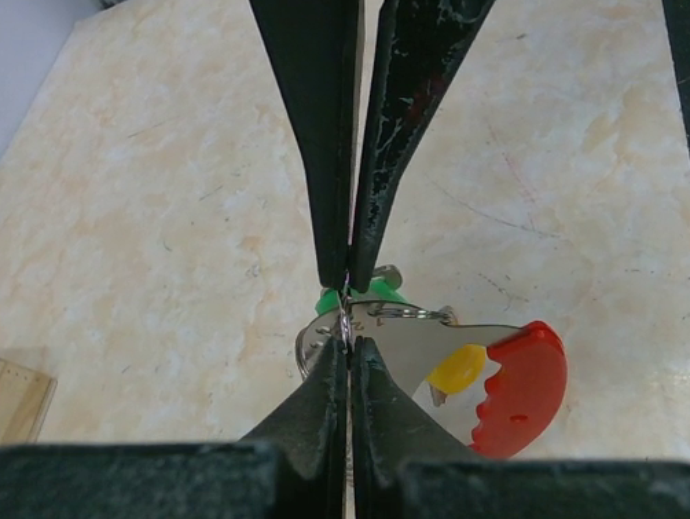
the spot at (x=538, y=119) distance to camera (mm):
333
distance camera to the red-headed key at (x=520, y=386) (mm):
167
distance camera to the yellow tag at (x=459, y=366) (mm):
164
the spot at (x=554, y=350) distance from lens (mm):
161
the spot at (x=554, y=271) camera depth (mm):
279
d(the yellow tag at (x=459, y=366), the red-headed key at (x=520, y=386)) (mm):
21
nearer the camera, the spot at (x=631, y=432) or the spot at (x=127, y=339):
spot at (x=631, y=432)
